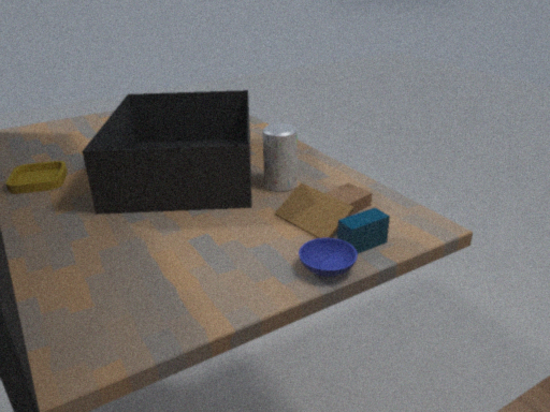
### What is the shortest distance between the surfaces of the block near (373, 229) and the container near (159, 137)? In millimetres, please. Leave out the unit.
198

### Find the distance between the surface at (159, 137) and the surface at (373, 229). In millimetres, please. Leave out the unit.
664

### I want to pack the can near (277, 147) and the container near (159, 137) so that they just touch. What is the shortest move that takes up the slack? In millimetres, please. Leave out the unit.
26

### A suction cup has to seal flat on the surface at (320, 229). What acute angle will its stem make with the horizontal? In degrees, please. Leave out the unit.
59

